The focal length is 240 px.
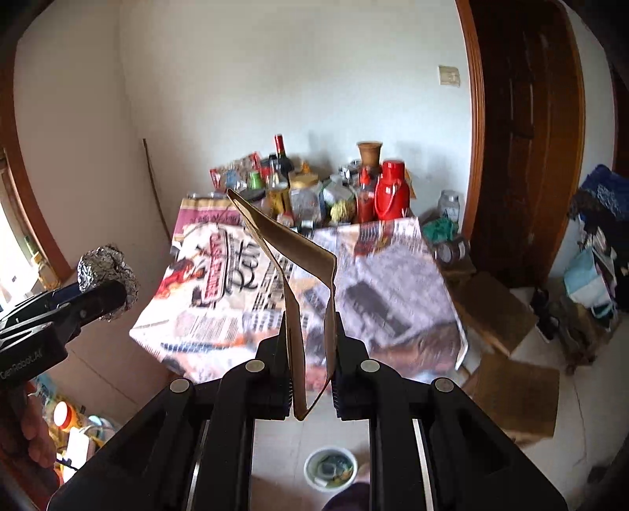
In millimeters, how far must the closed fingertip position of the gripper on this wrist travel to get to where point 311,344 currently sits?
313

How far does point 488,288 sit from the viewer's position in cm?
74.5

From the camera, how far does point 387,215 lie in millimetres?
653

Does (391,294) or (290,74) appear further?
(290,74)

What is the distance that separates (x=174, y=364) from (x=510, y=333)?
104.4cm

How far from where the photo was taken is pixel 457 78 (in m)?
0.600

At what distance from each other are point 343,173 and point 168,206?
2.951ft

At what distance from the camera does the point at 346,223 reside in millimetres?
740

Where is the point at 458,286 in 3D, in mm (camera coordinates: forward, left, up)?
(797, -579, -101)

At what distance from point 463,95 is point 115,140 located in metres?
1.499

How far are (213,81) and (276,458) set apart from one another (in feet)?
5.216

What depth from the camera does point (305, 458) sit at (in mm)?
751

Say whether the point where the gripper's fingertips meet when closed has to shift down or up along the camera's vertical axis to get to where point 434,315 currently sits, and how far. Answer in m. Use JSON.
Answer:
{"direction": "down", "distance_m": 0.070}

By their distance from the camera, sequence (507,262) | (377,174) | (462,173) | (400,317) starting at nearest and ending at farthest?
(400,317), (377,174), (462,173), (507,262)

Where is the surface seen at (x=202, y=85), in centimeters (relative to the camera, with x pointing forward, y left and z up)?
(74.8, 44.0, 72.9)

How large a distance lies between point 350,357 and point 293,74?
3.197 ft

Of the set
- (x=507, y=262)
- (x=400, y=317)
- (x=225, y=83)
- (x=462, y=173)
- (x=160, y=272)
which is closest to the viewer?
(x=400, y=317)

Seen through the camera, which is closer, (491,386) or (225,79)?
(491,386)

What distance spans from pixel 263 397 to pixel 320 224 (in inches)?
27.94

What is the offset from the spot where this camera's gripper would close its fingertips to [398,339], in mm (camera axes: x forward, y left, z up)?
(262, -161, -105)

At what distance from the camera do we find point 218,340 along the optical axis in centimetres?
45.6

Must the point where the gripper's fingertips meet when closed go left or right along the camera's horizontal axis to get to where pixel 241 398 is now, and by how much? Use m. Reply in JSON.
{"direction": "left", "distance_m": 0.020}

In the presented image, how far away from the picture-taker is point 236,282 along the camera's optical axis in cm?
59.8

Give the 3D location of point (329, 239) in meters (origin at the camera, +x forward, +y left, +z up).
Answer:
(0.689, -0.062, 0.060)

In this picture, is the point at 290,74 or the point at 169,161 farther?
the point at 169,161

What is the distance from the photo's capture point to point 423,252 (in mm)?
577

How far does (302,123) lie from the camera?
0.839 metres
